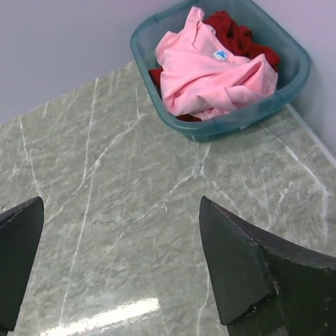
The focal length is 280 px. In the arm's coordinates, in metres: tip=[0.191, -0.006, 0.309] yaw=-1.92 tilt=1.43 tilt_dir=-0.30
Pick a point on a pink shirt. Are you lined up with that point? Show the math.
Pink shirt: at (210, 68)
Going straight down, the gripper lands at: (206, 291)
Offset right in the picture ~ 0.066 m
Offset up in the picture ~ 0.370 m
Picture right, in the arm's axes = (cos(yaw), sin(yaw)) = (cos(-1.92), sin(-1.92)) = (-0.342, -0.940)
Picture up, in the arm's axes = (-sin(yaw), cos(yaw)) = (0.940, -0.342)
Move = offset right * picture right + offset up * picture up = 0.066 * (-0.342, -0.940) + 0.370 * (0.940, -0.342) = (0.325, -0.189) m
New position = tip + move = (0.191, -0.006) + (0.325, -0.189) = (0.516, -0.195) m
Distance to move = sqrt(0.325**2 + (-0.189)**2) = 0.376 m
Lined up (within 0.02 m)? 0.376 >= 0.02, so no
